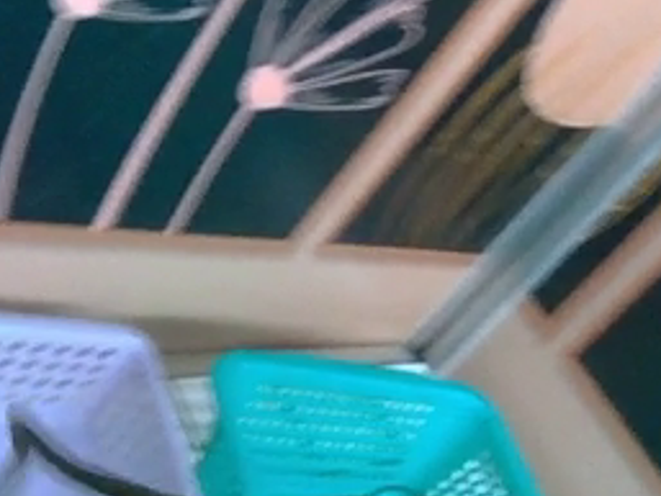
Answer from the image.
Which has more distance from the camera: the point at (158, 250) or the point at (538, 345)?
The point at (538, 345)
Between the point at (145, 484) and the point at (554, 481), which is nearer the lens?
The point at (145, 484)
Which is nearer to the camera, would you say: the point at (340, 296) or the point at (181, 80)?
The point at (181, 80)
i need the depth for the point at (11, 443)
Answer in cm. A rough figure will do. Spell it out.
Sixty-five centimetres
